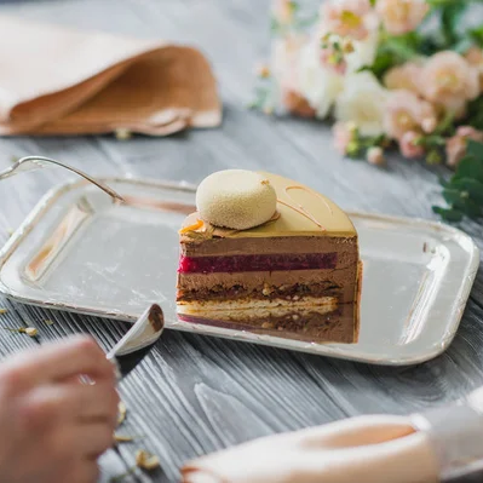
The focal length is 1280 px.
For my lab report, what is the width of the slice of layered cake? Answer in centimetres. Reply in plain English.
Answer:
The slice of layered cake is roughly 9.9 cm across.
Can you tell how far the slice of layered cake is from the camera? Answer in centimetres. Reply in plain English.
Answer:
The slice of layered cake has a depth from the camera of 66.4 cm.
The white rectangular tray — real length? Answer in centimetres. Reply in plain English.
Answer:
The physical length of the white rectangular tray comes to roughly 24.8 cm.
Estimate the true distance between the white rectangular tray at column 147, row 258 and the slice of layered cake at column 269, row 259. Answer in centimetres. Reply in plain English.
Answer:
Measured in 3D, the distance from the white rectangular tray at column 147, row 258 to the slice of layered cake at column 269, row 259 is 7.3 cm.
